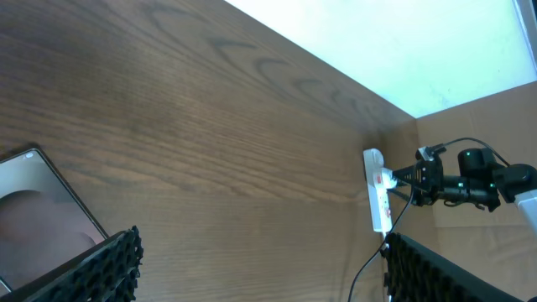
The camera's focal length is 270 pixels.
(1) To grab the phone at (51, 230), do I steer left or right?
Solution: left
(2) How far away along the pointing direction is the phone at (51, 230) from the gripper fingertips (inches)? Digits only.
Solution: 4.9
